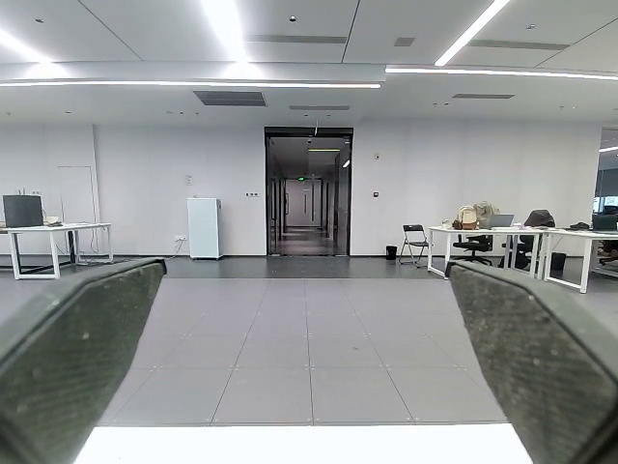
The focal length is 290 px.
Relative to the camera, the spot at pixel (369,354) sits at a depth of 214.6 cm.
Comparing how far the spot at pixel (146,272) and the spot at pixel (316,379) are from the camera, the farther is the spot at pixel (316,379).
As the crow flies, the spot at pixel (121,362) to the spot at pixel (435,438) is 42.0 cm.
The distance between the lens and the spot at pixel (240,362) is 203.3 cm.
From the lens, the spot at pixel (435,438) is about 37.2 cm away.
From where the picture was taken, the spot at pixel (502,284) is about 6.9 cm away.
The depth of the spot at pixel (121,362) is 7.4 cm.
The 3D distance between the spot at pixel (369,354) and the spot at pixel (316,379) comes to 50.7 cm.
